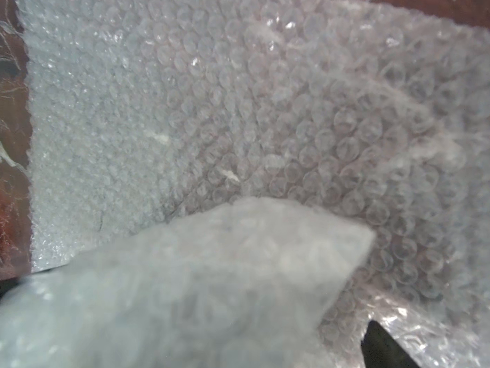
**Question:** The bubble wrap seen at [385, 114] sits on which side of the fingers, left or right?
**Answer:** right

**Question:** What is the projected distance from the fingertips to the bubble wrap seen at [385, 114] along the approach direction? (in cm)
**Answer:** ~4.0 cm

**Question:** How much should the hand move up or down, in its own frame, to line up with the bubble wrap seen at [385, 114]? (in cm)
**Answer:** 7.4 cm up

